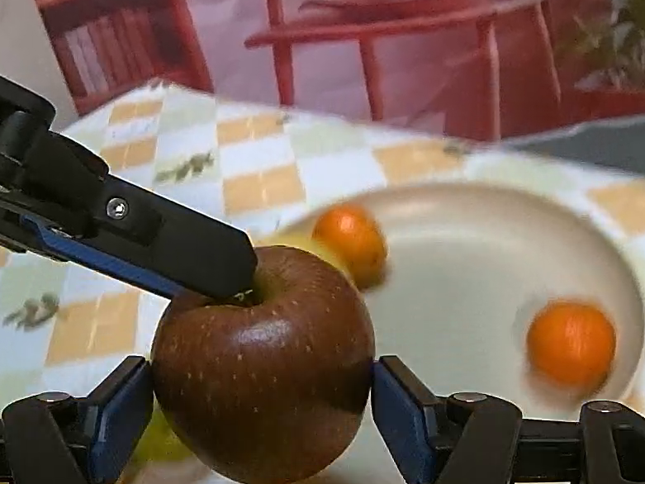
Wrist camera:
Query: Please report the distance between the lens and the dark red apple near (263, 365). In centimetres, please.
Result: It's roughly 12.3 centimetres from the lens.
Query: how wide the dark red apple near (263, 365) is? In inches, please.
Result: 2.0 inches wide.
